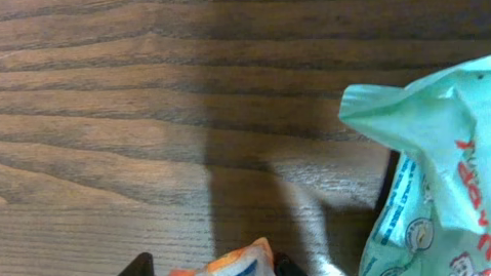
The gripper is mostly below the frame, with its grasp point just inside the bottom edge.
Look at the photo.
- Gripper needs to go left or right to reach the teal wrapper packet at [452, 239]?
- That's right.
